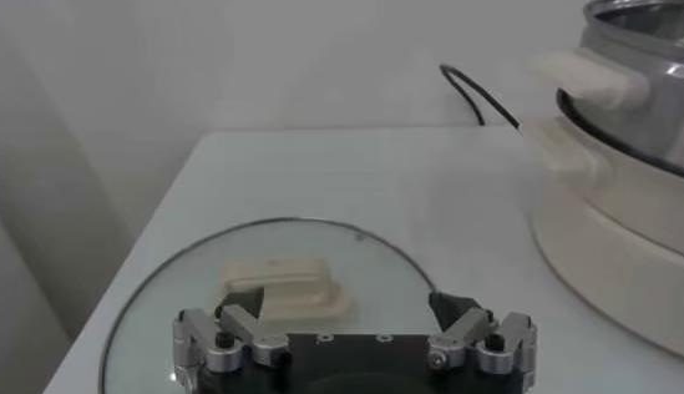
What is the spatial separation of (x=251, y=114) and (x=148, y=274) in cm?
32.8

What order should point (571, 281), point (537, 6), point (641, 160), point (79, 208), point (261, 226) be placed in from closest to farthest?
point (641, 160) → point (571, 281) → point (261, 226) → point (537, 6) → point (79, 208)

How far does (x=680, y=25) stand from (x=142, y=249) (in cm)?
57.2

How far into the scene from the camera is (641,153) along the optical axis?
29.0 centimetres

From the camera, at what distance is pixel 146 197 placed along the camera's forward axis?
2.341ft

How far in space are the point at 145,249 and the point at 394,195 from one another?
290 mm

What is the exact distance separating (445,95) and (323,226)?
1.066ft

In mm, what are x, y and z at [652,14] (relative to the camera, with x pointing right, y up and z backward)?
(288, 170, -390)

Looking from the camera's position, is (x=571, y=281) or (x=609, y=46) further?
(x=571, y=281)

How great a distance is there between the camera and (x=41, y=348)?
0.68m

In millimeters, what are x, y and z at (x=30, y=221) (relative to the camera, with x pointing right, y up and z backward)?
(-578, -45, -730)

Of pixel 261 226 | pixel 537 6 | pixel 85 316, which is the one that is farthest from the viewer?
pixel 85 316

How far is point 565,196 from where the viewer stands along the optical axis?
1.218 ft

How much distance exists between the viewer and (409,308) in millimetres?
357

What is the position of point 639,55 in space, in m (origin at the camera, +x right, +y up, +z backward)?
(0.195, 0.093, -0.274)

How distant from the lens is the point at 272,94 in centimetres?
62.6

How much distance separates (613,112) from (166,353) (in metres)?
0.38

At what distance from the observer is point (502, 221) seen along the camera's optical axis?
0.47 metres

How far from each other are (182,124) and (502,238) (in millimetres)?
498

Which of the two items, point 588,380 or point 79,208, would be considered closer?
point 588,380

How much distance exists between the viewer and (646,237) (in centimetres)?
30.8

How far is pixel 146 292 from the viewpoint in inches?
14.50

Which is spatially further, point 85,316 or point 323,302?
point 85,316
